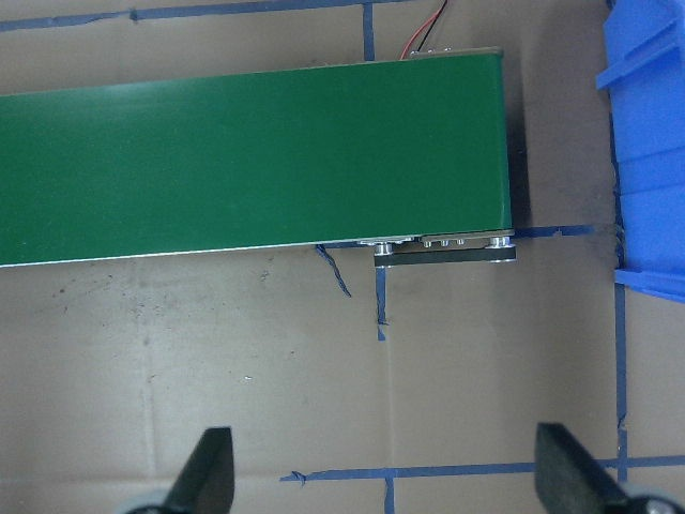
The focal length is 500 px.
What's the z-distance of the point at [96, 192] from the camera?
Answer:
about 17.1 inches
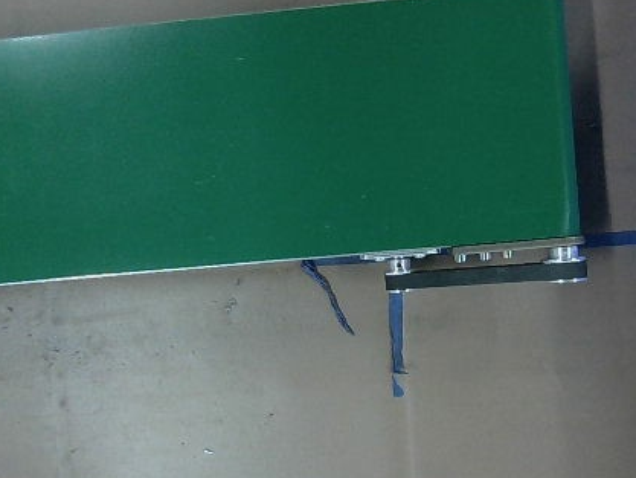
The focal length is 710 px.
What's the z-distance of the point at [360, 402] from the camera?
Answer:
about 19.7 inches
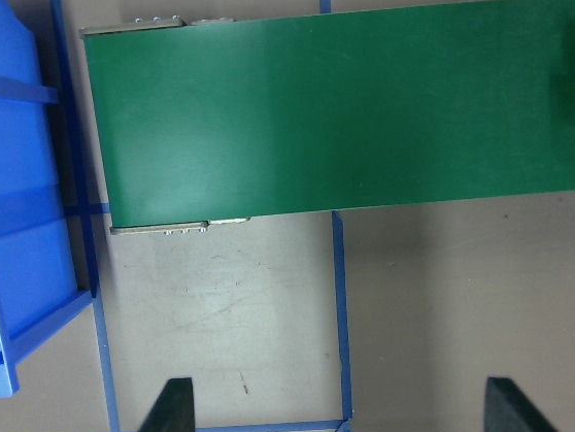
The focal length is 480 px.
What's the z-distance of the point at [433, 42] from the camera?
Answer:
about 14.2 inches
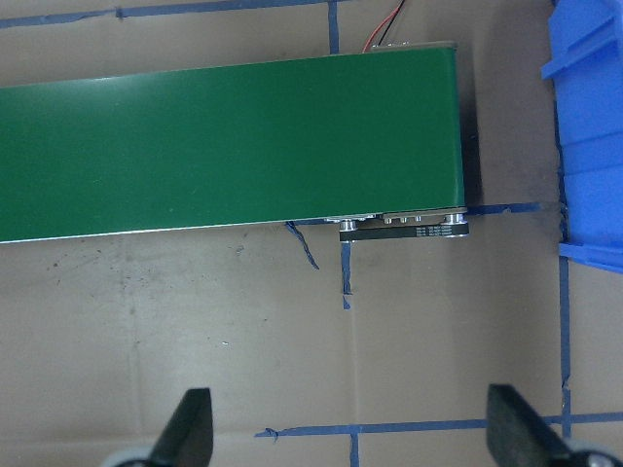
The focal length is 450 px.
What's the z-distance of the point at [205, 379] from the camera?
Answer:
about 20.2 inches
